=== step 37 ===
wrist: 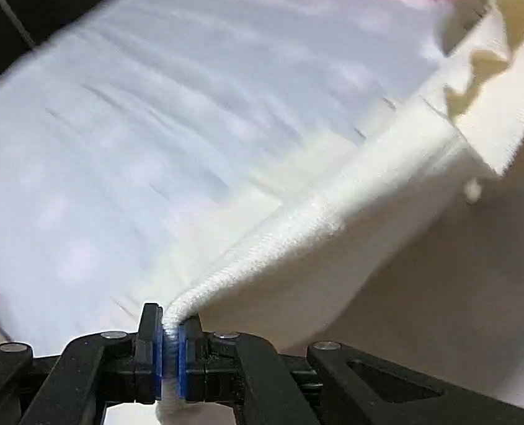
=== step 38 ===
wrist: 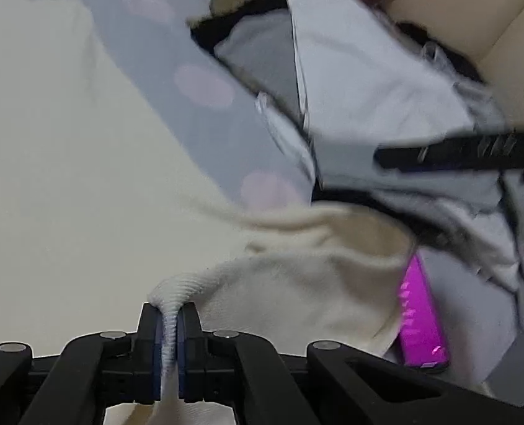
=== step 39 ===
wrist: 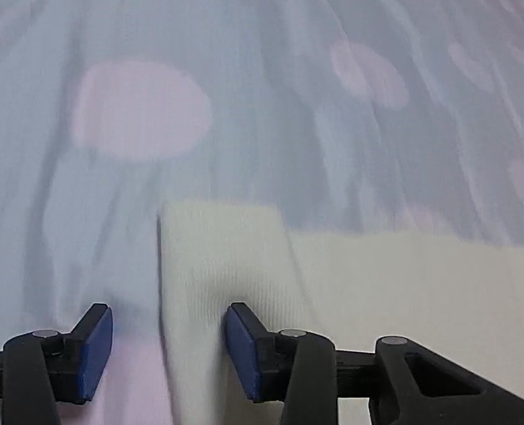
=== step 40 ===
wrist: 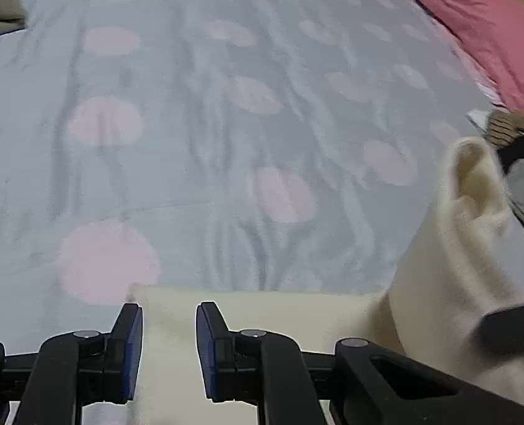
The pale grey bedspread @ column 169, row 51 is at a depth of 516 millimetres.
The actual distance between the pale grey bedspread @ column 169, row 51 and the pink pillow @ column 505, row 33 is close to 839 millimetres.
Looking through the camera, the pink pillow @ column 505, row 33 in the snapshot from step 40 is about 928 millimetres away.
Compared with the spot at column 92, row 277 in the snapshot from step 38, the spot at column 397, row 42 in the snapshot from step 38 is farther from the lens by 295 millimetres.
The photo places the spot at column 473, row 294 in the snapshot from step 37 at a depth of 417 millimetres.
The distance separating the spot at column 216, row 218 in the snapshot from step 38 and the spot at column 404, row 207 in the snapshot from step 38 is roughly 219 millimetres.
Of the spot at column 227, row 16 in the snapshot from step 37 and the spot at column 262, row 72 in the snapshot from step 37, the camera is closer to the spot at column 262, row 72 in the snapshot from step 37.
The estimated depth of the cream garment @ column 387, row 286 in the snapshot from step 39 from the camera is 220 millimetres.
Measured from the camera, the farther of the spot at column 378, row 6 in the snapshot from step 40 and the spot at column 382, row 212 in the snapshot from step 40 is the spot at column 378, row 6 in the snapshot from step 40.
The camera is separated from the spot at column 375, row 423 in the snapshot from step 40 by 74 millimetres.
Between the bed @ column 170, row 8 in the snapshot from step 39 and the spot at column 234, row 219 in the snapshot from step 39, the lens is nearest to the spot at column 234, row 219 in the snapshot from step 39.
